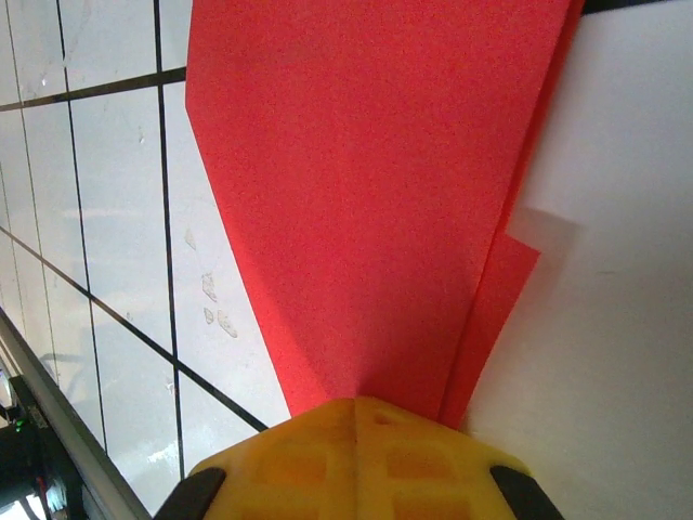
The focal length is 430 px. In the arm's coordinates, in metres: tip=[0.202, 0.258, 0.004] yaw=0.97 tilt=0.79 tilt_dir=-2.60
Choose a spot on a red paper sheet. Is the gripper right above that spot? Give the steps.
Red paper sheet: pixel (360, 127)
Going straight down, the gripper lands at: (364, 417)
Offset right in the image ≈ 0.001 m
Offset up in the image ≈ 0.062 m
Image right, in the arm's axes = (cos(yaw), sin(yaw)) = (cos(0.97), sin(0.97)) = (0.565, 0.825)
Image up, in the arm's axes = (-sin(yaw), cos(yaw)) = (-0.825, 0.565)
Move = offset right * image right + offset up * image up = 0.001 * (0.565, 0.825) + 0.062 * (-0.825, 0.565) = (-0.051, 0.036) m
New position = tip + move = (0.202, 0.258) + (-0.051, 0.036) = (0.151, 0.294) m
Length of the move = sqrt((-0.051)^2 + 0.036^2) = 0.062 m
Lined up (within 0.02 m)? 0.062 >= 0.02, so no
